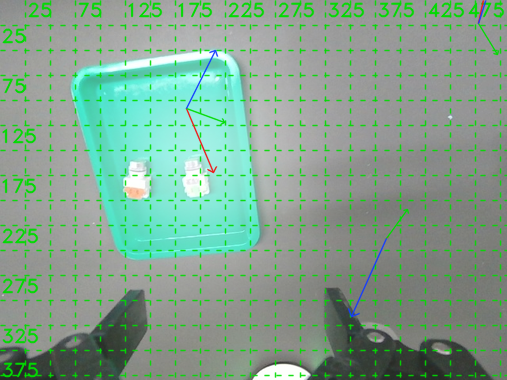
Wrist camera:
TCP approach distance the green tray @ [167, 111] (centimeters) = 35
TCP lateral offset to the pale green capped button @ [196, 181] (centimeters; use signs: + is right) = -9
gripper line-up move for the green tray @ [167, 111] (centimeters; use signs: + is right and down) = -14, -17
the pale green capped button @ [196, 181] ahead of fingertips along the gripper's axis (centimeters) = 35
